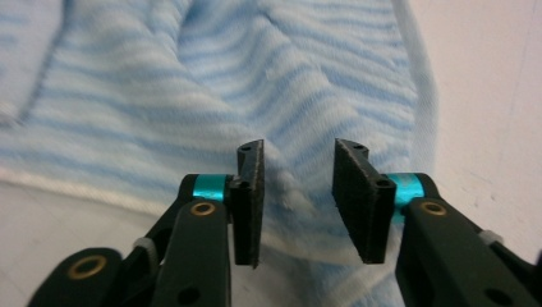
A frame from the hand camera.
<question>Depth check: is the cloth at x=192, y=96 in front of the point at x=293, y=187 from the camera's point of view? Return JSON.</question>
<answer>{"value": false}</answer>
